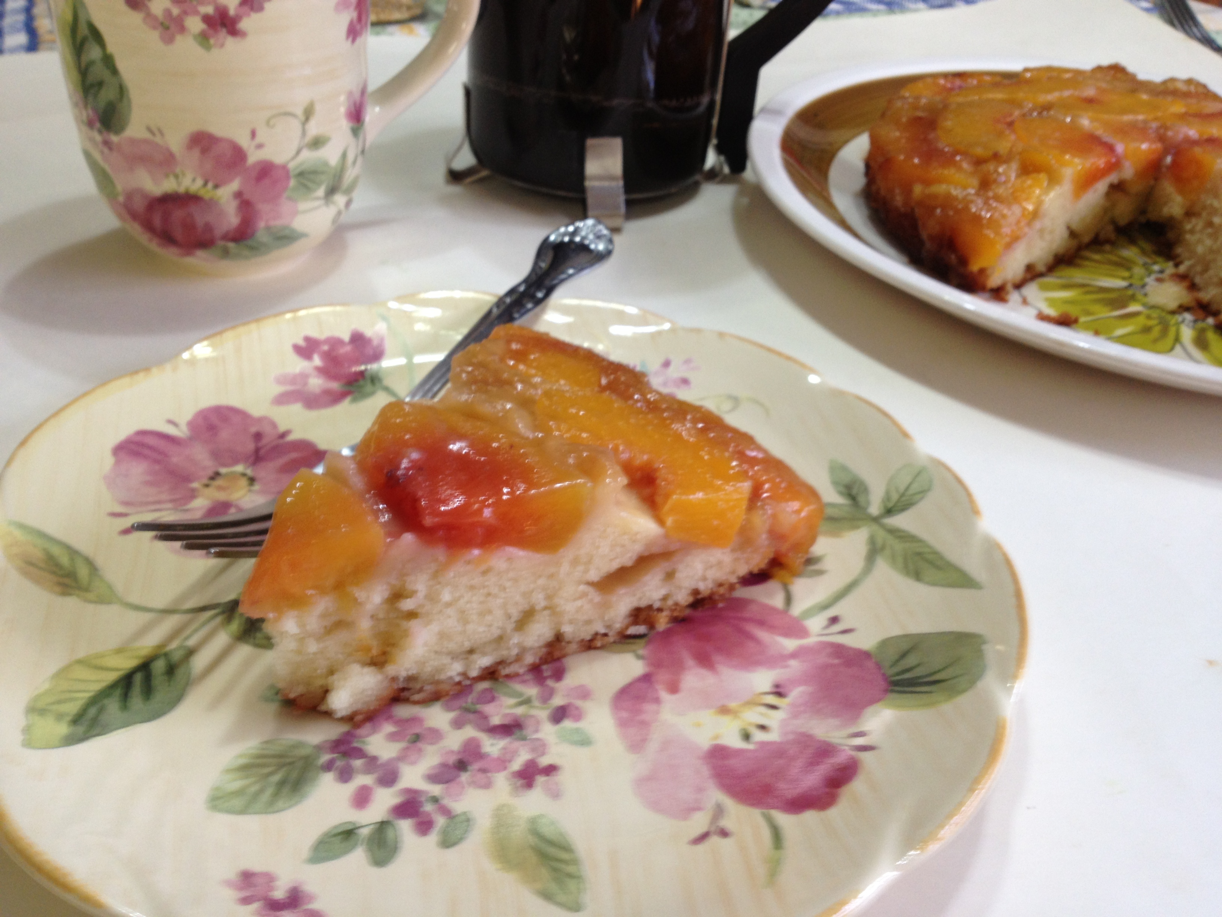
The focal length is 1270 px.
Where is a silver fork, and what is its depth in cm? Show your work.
Location: (506, 311)
Endpoints: (187, 549), (609, 230)
Apparent size = sqrt((609 - 187)**2 + (549 - 230)**2) = 529 px
Physical size ~ 12.5 cm
Distance = focal length * physical size / apparent size = 1270 * 12.5 / 529 = 30.0 cm
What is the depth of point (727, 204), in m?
0.403
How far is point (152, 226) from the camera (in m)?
0.305
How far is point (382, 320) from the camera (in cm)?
29.4
